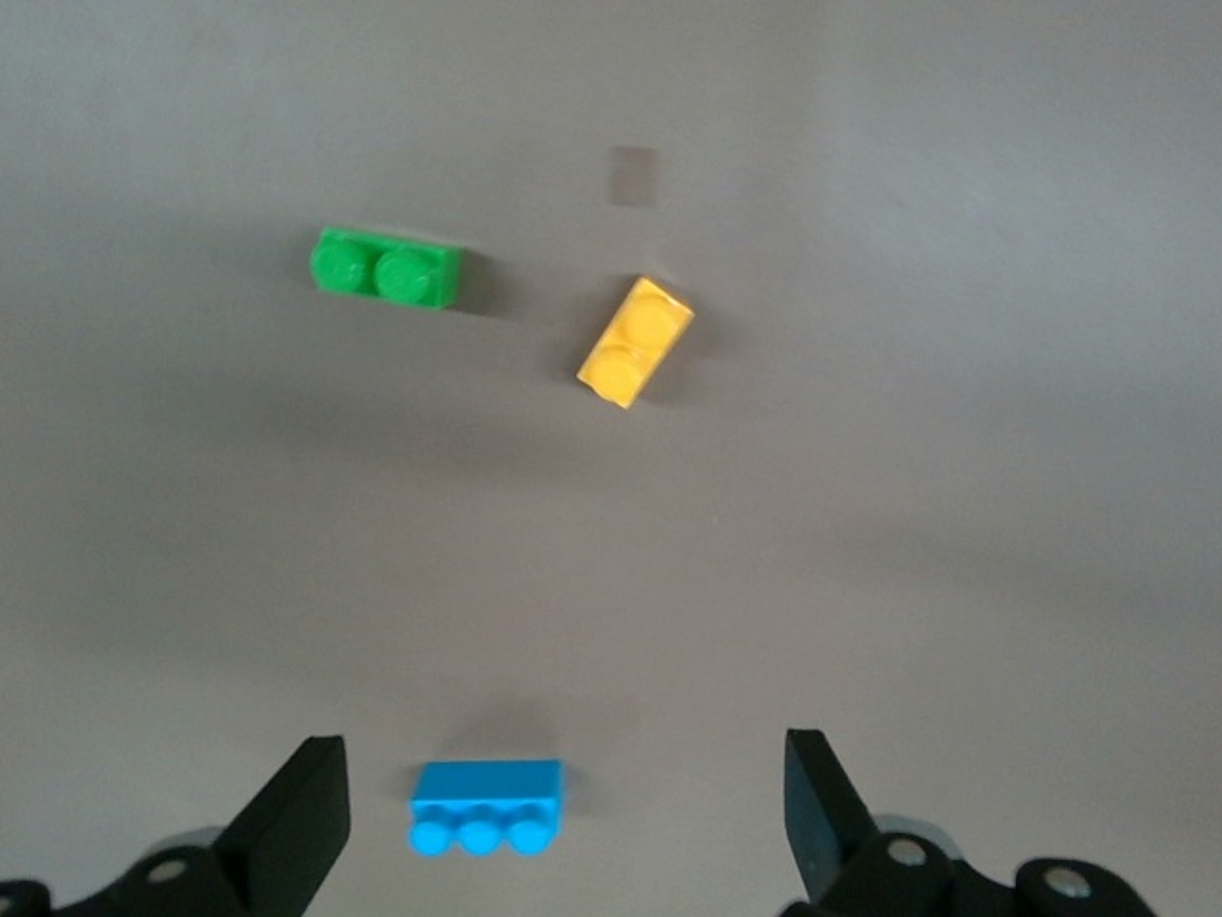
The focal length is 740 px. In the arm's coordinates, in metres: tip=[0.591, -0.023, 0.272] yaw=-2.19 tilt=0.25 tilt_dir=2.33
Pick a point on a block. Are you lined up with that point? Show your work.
Block: pixel (652, 319)
Spot straight below the gripper: (622, 413)
Error right in the picture ≈ 0.019 m
Error up in the picture ≈ 0.060 m
Picture right, in the arm's axes = (cos(yaw), sin(yaw)) = (cos(-2.19), sin(-2.19)) = (-0.580, -0.814)
Picture up, in the arm's axes = (-sin(yaw), cos(yaw)) = (0.814, -0.580)
Move = error right · picture right + error up · picture up = 0.019 · (-0.580, -0.814) + 0.060 · (0.814, -0.580) = (0.038, -0.050) m
Goal = tip + move = (0.591, -0.023) + (0.038, -0.050) = (0.629, -0.073) m
Distance to move = √(0.038² + (-0.050)²) = 0.063 m
Lined up (within 0.02 m)? 0.063 ≥ 0.02, so no
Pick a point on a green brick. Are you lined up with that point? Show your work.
Green brick: pixel (405, 272)
Spot straight below the gripper: (622, 413)
Error right in the picture ≈ -0.101 m
Error up in the picture ≈ 0.086 m
Picture right, in the arm's axes = (cos(yaw), sin(yaw)) = (cos(-2.19), sin(-2.19)) = (-0.580, -0.814)
Picture up, in the arm's axes = (-sin(yaw), cos(yaw)) = (0.814, -0.580)
Move = error right · picture right + error up · picture up = -0.101 · (-0.580, -0.814) + 0.086 · (0.814, -0.580) = (0.129, 0.032) m
Goal = tip + move = (0.591, -0.023) + (0.129, 0.032) = (0.720, 0.009) m
Distance to move = √(0.129² + 0.032²) = 0.133 m
Lined up (within 0.02 m)? 0.133 ≥ 0.02, so no
